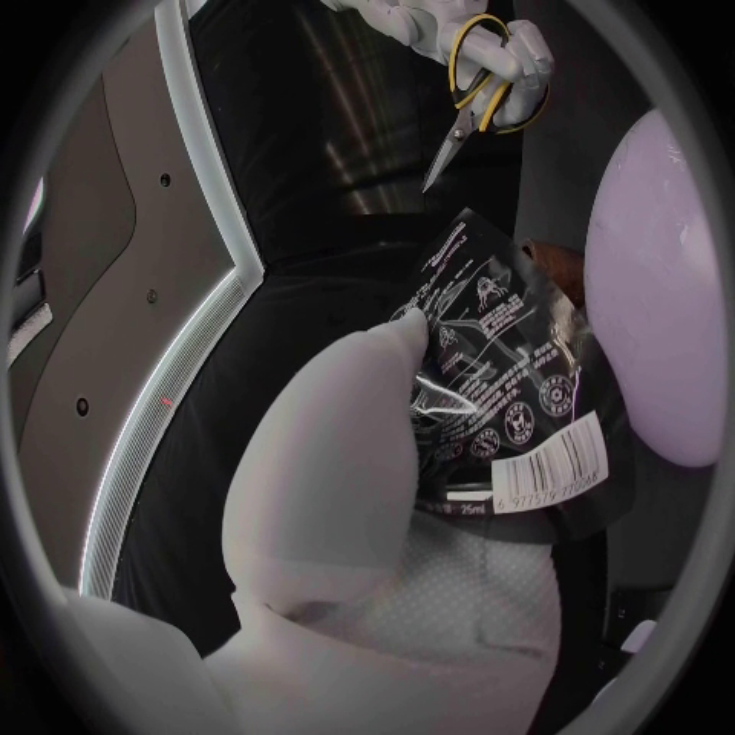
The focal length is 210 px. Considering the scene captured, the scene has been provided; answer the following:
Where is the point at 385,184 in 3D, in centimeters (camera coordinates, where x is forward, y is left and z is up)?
(99.4, -8.5, 82.4)

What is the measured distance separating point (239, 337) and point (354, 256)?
0.868 meters

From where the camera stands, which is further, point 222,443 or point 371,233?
point 371,233

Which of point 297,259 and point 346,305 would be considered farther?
point 297,259

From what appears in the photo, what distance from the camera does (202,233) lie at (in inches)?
39.52

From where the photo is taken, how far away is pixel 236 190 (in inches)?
44.34

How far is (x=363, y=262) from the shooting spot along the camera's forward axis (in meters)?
1.262

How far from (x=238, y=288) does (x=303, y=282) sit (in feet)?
1.822

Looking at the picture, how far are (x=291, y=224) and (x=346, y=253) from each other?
1.450 feet

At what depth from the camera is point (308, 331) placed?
1024 mm

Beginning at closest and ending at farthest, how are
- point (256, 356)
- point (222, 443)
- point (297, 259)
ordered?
1. point (222, 443)
2. point (256, 356)
3. point (297, 259)

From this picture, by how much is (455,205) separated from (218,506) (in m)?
1.559

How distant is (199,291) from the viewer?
106.9 centimetres

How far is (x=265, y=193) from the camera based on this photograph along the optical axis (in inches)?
45.05

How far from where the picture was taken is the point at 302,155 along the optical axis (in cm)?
94.4

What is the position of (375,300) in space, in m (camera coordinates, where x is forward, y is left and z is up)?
(1.026, -0.031, 0.272)

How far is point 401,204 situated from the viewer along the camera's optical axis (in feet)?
3.437
